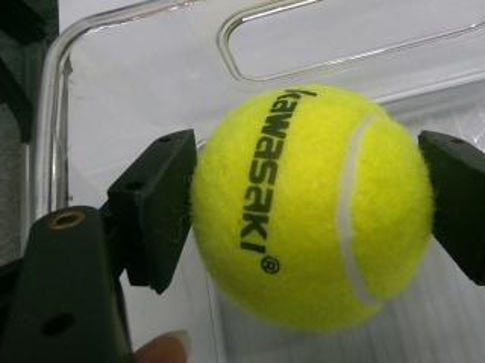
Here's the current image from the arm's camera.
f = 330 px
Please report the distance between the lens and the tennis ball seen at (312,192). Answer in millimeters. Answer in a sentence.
The tennis ball seen at (312,192) sits 75 mm from the camera.
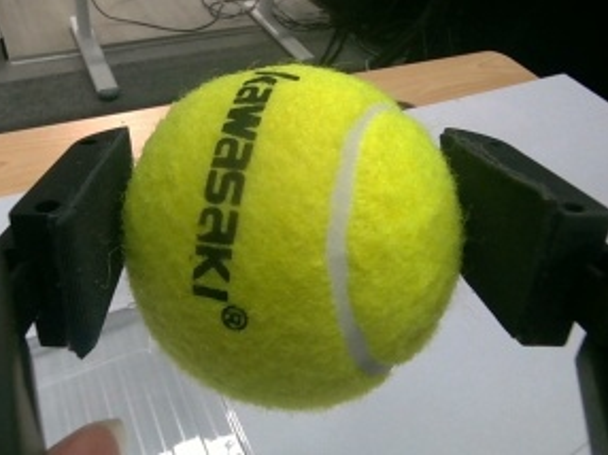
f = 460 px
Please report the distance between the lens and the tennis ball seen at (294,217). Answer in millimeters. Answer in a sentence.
The tennis ball seen at (294,217) sits 76 mm from the camera.
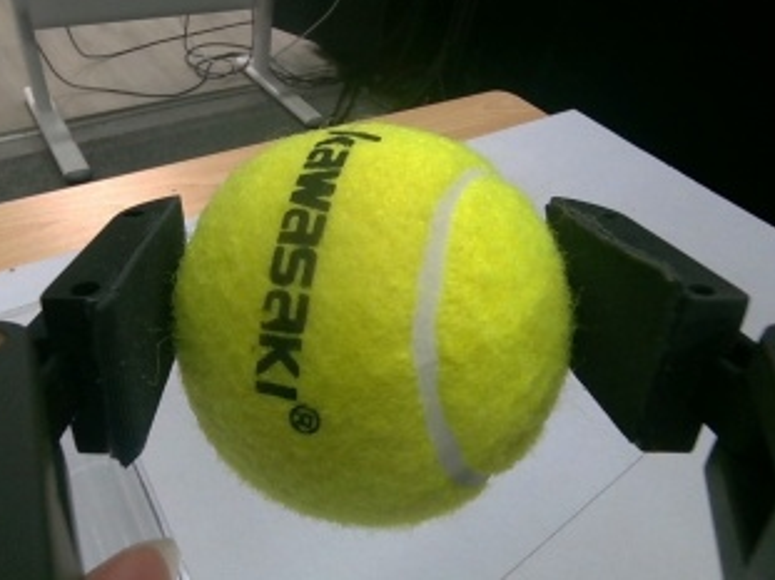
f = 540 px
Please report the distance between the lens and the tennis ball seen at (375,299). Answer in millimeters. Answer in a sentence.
The tennis ball seen at (375,299) sits 76 mm from the camera.
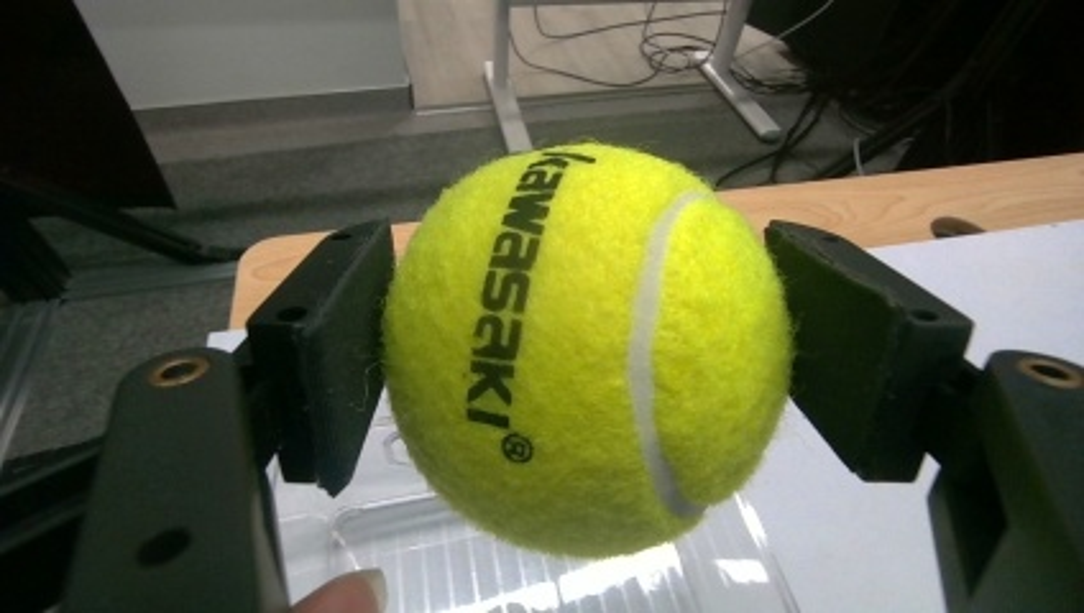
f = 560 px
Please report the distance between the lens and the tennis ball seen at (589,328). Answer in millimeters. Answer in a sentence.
The tennis ball seen at (589,328) sits 76 mm from the camera.
